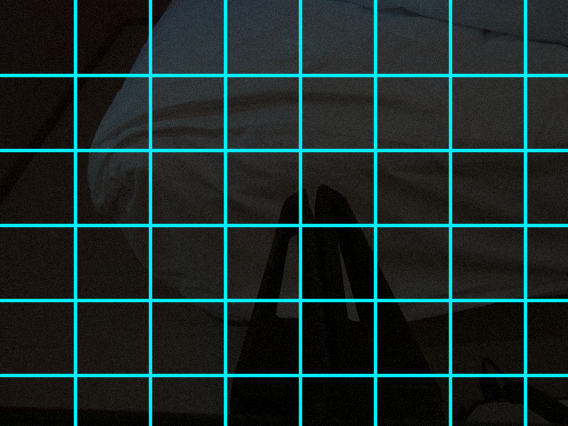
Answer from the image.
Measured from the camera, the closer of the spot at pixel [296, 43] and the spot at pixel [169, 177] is the spot at pixel [169, 177].
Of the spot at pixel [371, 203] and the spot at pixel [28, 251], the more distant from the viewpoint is the spot at pixel [28, 251].
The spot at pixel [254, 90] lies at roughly 0.453 m from the camera.
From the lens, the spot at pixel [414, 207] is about 0.456 m away.
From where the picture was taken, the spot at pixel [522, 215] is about 0.465 m away.
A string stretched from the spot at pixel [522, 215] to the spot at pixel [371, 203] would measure 0.186 m.
